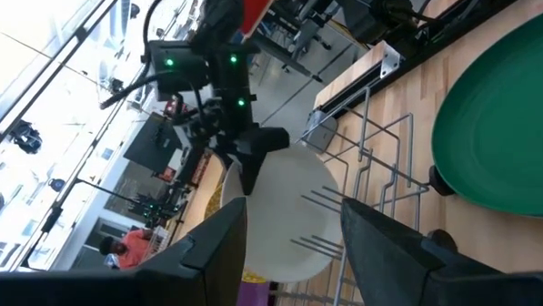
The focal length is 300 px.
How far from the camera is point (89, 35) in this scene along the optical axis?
2908 millimetres

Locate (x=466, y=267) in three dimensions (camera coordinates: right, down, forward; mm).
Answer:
(39, 23, 59)

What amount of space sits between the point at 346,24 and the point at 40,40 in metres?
2.960

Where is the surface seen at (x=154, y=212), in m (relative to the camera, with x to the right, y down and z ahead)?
(-1.165, 0.592, 2.892)

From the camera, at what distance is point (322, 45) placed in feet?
12.550

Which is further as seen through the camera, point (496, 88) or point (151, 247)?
point (151, 247)

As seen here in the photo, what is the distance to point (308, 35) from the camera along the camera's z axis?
139.82 inches

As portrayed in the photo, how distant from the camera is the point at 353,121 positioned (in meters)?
0.699

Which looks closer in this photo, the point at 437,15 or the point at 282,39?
the point at 437,15

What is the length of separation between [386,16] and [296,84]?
3630mm

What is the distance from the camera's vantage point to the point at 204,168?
3122mm

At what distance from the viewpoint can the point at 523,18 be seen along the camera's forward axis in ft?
1.374

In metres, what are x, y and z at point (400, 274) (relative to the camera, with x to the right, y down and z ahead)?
(0.030, 0.028, 0.067)

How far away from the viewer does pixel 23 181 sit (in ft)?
11.960

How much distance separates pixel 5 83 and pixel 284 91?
312.9 cm

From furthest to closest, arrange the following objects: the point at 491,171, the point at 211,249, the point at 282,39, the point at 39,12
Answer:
the point at 282,39
the point at 39,12
the point at 491,171
the point at 211,249

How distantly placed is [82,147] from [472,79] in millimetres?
4732

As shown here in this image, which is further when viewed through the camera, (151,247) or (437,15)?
(151,247)

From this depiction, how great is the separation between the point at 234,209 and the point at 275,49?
3.494 metres

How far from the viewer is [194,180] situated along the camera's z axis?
3118mm

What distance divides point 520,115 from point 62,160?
15.659 feet

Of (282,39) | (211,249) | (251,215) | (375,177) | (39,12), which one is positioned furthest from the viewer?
(282,39)

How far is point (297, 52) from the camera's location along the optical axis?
374.4 centimetres
